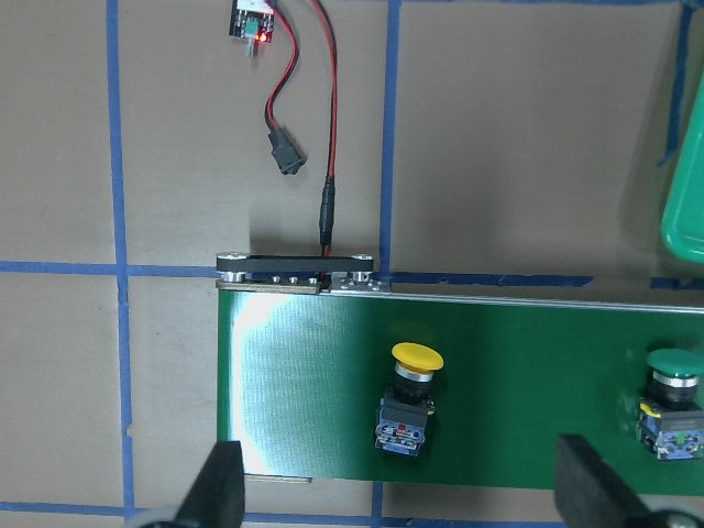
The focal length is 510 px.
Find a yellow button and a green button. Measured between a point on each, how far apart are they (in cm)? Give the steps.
Yellow button: pixel (419, 358), depth ~ 37.7 cm
Green button: pixel (673, 362), depth ~ 37.4 cm
Gap in the image plane ~ 18.7 cm
Depth gap = 37.7 - 37.4 = 0.3 cm
Straight-line distance = sqrt(gap in the image plane**2 + depth gap**2) = sqrt(18.7**2 + 0.3**2) = 18.7 cm
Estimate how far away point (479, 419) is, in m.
0.397
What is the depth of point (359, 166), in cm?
44.4
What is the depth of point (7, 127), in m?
0.448
